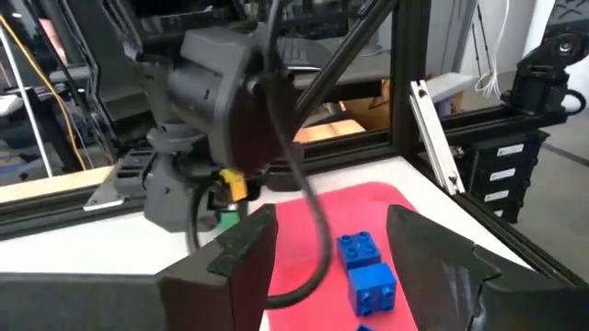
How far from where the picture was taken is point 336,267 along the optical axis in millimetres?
275

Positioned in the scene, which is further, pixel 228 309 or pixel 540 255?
pixel 540 255

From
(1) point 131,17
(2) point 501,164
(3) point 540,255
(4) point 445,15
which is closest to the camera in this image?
(1) point 131,17

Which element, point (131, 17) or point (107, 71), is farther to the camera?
point (107, 71)

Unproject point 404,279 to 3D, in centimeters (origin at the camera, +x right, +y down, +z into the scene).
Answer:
(3.2, 3.3, 9.0)

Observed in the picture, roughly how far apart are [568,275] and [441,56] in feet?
3.106

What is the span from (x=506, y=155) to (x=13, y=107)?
1.916 metres

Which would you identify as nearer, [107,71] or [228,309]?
[228,309]

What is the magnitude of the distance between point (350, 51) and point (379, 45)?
0.555 meters

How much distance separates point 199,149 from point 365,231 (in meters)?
0.168

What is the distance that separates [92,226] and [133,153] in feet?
0.547

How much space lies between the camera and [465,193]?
345 millimetres

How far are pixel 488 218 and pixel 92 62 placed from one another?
444 millimetres

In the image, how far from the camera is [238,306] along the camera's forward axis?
65 millimetres

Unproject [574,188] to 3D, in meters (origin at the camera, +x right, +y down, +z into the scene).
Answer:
(1.288, 0.093, 1.369)

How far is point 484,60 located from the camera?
278.5 centimetres

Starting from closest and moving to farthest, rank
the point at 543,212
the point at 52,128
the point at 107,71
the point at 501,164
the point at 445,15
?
the point at 107,71
the point at 501,164
the point at 445,15
the point at 543,212
the point at 52,128

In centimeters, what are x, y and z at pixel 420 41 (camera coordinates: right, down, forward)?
(15.1, -15.6, 36.4)

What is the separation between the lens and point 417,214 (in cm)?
9.3

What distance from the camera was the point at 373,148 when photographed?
0.441 m

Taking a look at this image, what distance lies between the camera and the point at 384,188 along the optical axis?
0.264m

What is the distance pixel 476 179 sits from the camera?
1.554 ft

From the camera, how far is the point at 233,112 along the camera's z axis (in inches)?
5.92
